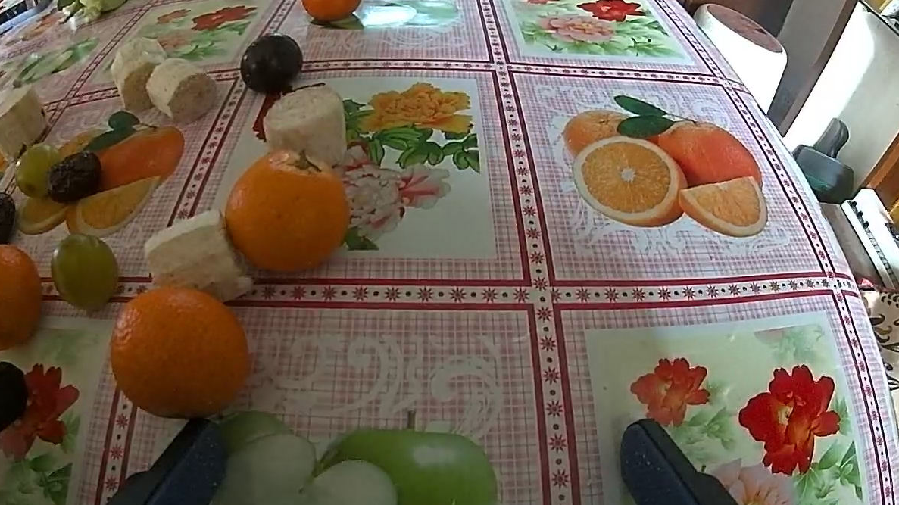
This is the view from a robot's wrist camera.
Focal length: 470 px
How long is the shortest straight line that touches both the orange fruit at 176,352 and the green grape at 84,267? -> 4 cm
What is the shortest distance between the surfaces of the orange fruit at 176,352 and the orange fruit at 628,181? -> 12 cm
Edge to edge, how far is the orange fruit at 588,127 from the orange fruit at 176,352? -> 13 cm
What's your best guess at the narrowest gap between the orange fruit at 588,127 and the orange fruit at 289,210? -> 9 cm
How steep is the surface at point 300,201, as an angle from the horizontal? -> 38 degrees
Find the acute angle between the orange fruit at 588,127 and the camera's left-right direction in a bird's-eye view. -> 37 degrees
